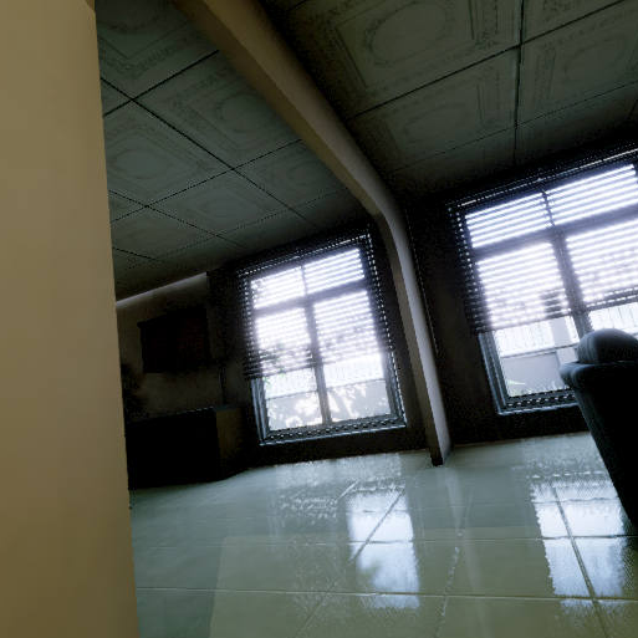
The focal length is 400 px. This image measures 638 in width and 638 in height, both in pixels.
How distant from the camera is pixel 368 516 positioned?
8.48 feet

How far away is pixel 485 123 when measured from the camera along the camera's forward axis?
3308 mm

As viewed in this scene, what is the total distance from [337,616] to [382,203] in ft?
10.4

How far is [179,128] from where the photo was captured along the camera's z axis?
283 cm

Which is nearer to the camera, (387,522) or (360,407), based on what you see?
(387,522)

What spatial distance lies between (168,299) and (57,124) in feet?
18.6

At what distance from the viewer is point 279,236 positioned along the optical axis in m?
5.05

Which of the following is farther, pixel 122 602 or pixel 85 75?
pixel 85 75

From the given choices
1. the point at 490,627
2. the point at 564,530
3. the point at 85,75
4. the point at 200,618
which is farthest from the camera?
the point at 564,530

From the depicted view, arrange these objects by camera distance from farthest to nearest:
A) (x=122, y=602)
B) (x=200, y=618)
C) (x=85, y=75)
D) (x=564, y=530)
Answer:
(x=564, y=530) > (x=200, y=618) > (x=85, y=75) > (x=122, y=602)

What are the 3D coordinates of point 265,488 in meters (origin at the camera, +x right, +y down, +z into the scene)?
(-0.51, 1.65, 3.98)

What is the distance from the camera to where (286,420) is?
12.3 meters

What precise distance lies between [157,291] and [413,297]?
415 centimetres

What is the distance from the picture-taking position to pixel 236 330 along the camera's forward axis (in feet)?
18.4

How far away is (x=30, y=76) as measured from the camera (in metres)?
0.79

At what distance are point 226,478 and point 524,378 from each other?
25.4ft

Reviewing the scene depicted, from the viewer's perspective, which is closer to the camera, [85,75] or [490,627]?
[85,75]

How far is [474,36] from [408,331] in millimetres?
2338

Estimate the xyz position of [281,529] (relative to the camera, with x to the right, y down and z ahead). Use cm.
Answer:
(-24, 138, 267)

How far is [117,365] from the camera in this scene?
83 cm

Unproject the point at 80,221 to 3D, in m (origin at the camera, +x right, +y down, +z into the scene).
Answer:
(-0.48, -0.20, 0.82)

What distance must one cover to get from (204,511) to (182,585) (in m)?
1.46

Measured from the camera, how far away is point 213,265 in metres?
5.71
